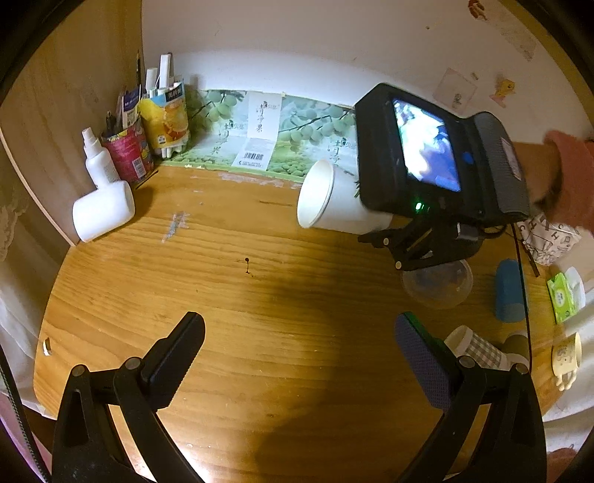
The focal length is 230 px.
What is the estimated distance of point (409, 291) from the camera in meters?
0.26

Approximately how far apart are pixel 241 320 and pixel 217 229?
117 mm

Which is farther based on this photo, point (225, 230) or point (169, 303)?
point (225, 230)

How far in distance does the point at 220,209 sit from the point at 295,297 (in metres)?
0.15

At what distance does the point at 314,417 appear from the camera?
173mm

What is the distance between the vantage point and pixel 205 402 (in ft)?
0.54

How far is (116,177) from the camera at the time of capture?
9.67 inches

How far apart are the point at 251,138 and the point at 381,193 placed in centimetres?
34.9

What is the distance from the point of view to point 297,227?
0.29m

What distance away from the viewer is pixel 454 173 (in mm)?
112

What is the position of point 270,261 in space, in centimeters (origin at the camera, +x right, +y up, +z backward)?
(-3.0, -1.5, -25.7)

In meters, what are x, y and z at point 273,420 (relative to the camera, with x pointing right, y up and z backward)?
(-0.022, -0.158, -0.167)

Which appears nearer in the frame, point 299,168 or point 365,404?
point 365,404

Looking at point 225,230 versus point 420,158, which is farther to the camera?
point 225,230

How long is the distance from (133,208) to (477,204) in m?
0.37

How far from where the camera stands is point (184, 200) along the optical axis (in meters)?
0.29

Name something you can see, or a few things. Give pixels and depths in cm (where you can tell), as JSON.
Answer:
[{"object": "wooden table", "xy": [260, 297], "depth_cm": 23.3}, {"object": "spray bottle", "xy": [97, 156]}, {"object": "clear bowl", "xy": [438, 286]}, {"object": "blue cylinder", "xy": [511, 294]}, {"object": "white bottle", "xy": [102, 208], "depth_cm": 21.0}, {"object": "green grape-print box", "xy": [260, 130], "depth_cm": 37.2}]

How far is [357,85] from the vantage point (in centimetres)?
28.2
